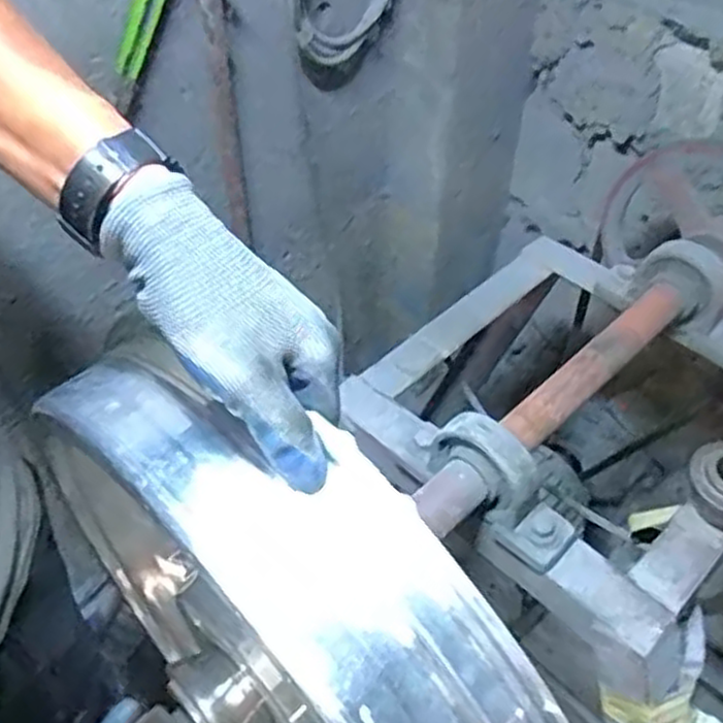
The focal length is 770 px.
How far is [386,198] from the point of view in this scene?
119.7 centimetres

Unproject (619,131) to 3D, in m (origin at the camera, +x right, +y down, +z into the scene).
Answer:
(0.364, -0.324, 1.078)

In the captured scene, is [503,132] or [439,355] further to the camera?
[503,132]

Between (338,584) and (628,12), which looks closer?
(338,584)

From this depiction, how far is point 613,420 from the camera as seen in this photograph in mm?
1377

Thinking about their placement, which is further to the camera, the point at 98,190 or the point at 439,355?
the point at 439,355

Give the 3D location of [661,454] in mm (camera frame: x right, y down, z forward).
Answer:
(498, 154, 1280)

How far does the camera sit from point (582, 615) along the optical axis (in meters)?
0.650

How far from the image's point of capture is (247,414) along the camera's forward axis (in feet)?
1.174

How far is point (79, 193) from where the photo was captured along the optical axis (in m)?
0.362

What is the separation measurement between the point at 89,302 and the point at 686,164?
0.704 meters

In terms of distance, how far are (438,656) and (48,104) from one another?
1.037 ft

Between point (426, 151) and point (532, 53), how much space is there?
204 mm

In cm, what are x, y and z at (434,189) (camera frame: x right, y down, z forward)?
(11.6, -27.3, 121.6)

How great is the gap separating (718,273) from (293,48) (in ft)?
1.730

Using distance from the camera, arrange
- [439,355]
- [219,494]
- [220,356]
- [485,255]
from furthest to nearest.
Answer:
[485,255] → [439,355] → [219,494] → [220,356]

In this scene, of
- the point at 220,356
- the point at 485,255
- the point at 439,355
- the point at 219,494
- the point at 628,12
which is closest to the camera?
the point at 220,356

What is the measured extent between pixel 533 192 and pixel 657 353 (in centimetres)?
35.6

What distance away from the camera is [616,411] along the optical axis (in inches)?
54.13

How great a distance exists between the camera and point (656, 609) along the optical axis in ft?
2.102

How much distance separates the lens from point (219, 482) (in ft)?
1.284

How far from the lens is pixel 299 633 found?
1.166 ft

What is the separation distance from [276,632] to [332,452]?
88 mm
